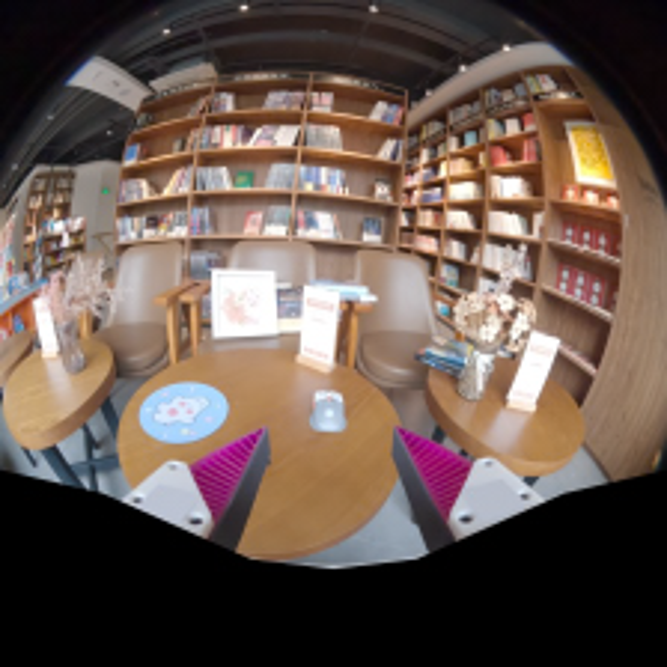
Query: Camera-wise, the spot at pixel (486, 334) or the spot at pixel (254, 308), which is closer?
Result: The spot at pixel (486, 334).
Query: Camera-wise, the spot at pixel (284, 537) or the spot at pixel (427, 495), which is closer?
Result: The spot at pixel (427, 495).
Query: Camera-wise, the spot at pixel (421, 120) or the spot at pixel (227, 186), which is closer?
Result: The spot at pixel (227, 186).
Query: Depth reading at the spot at pixel (278, 159)?
Result: ~1.849 m.
